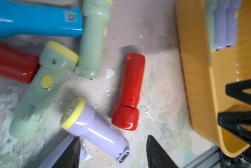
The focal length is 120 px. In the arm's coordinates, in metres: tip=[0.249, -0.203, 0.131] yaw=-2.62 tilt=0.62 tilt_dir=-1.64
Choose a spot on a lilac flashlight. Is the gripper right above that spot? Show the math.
Lilac flashlight: at (93, 129)
Where the gripper would land: (92, 109)
Gap right in the picture ≈ 0.001 m
Gap up in the picture ≈ -0.025 m
Picture right, in the arm's axes = (cos(yaw), sin(yaw)) = (cos(-2.62), sin(-2.62)) = (-0.867, -0.498)
Picture up, in the arm's axes = (-sin(yaw), cos(yaw)) = (0.498, -0.867)
Move = gap right × picture right + gap up × picture up = 0.001 × (-0.867, -0.498) + (-0.025) × (0.498, -0.867) = (-0.013, 0.021) m
Target = tip + move = (0.249, -0.203) + (-0.013, 0.021) = (0.236, -0.182) m
Distance to move = √((-0.013)² + 0.021²) = 0.025 m
Lined up (within 0.02 m)? 0.025 ≥ 0.02, so no
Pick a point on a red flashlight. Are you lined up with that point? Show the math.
Red flashlight: at (127, 91)
Where the gripper would land: (92, 109)
Gap right in the picture ≈ 0.058 m
Gap up in the picture ≈ 0.023 m
Picture right, in the arm's axes = (cos(yaw), sin(yaw)) = (cos(-2.62), sin(-2.62)) = (-0.867, -0.498)
Picture up, in the arm's axes = (-sin(yaw), cos(yaw)) = (0.498, -0.867)
Move = gap right × picture right + gap up × picture up = 0.058 × (-0.867, -0.498) + 0.023 × (0.498, -0.867) = (-0.039, -0.049) m
Target = tip + move = (0.249, -0.203) + (-0.039, -0.049) = (0.210, -0.252) m
Distance to move = √((-0.039)² + (-0.049)²) = 0.063 m
Lined up (within 0.02 m)? 0.063 ≥ 0.02, so no
